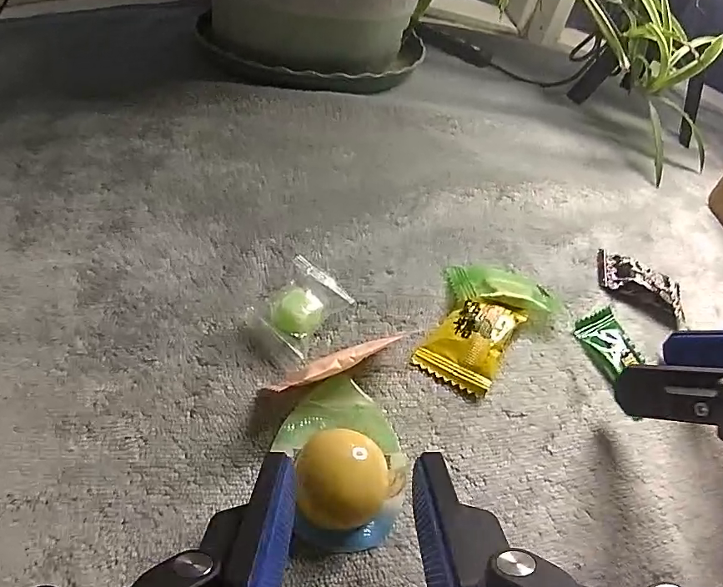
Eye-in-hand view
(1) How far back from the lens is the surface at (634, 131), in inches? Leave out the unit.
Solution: 14.4
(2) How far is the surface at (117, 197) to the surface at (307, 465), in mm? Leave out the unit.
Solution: 142
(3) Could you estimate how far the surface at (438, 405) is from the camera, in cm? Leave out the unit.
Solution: 16.4
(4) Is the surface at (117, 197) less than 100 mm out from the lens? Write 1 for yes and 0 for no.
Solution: 0
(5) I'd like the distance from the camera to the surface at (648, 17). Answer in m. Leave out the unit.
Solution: 0.276
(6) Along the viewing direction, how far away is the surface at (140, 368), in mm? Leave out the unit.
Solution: 149
